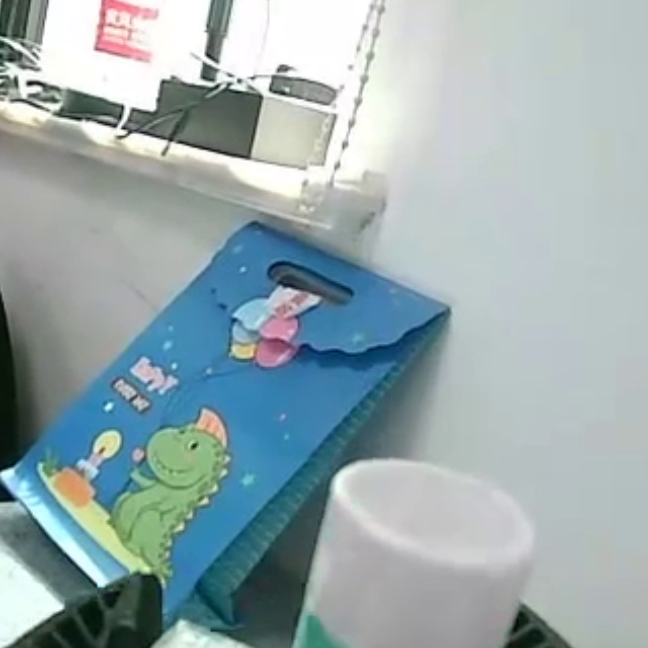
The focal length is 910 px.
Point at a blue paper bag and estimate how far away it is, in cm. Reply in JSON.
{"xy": [227, 424], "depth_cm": 57.3}
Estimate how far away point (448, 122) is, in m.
0.557
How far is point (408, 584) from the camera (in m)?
0.087
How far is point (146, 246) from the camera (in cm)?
81.1
